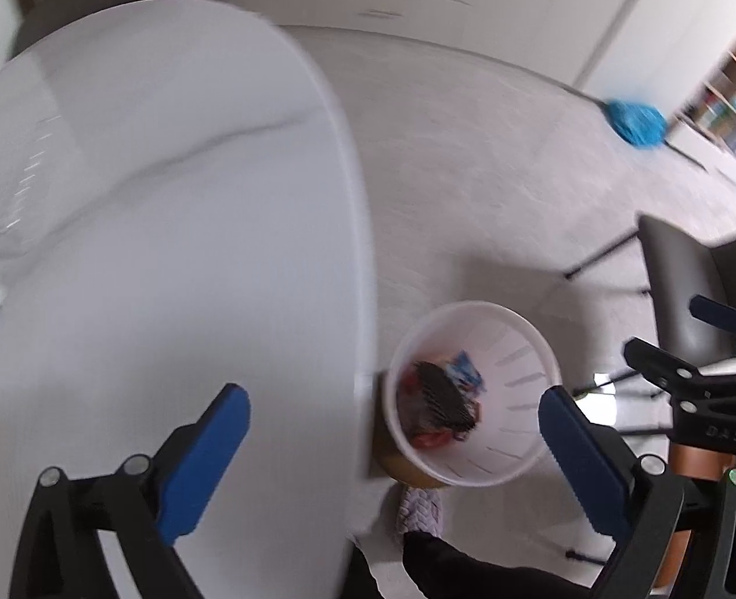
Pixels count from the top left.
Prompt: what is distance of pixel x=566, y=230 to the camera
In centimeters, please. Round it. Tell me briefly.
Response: From the lens, pixel x=566, y=230 is about 121 centimeters away.

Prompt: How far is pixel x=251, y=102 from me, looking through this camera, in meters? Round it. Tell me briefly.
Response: Measured from the camera, pixel x=251, y=102 is 0.29 meters away.

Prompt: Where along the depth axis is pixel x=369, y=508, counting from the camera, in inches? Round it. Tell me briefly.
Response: The distance from the camera to pixel x=369, y=508 is 32 inches.

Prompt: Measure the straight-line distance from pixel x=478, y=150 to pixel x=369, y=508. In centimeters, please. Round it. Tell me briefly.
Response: Measured in 3D, the distance from pixel x=478, y=150 to pixel x=369, y=508 is 132 centimeters.

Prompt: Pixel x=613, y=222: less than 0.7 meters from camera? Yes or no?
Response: no

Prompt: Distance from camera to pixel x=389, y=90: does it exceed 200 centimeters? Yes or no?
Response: no

